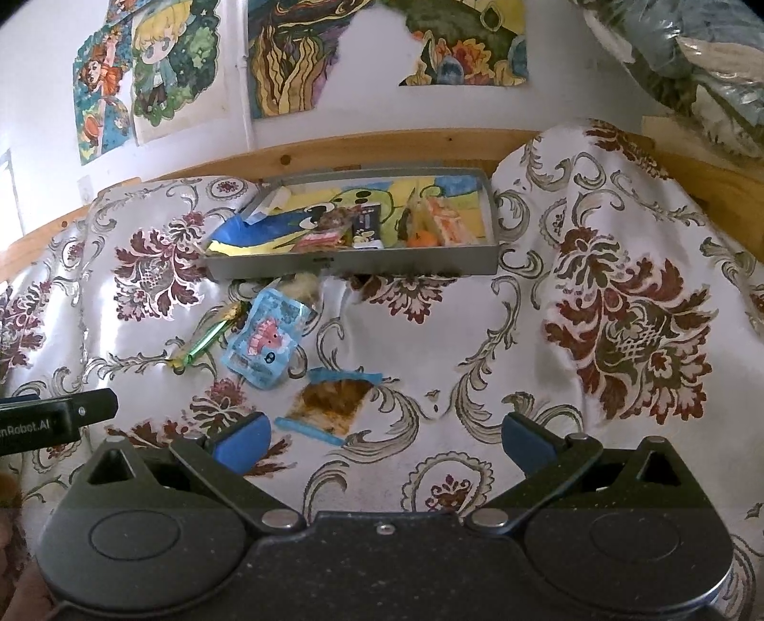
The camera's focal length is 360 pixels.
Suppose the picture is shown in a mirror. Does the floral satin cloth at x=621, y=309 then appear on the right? no
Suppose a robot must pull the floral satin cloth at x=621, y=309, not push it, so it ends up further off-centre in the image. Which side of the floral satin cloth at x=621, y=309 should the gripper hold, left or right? right
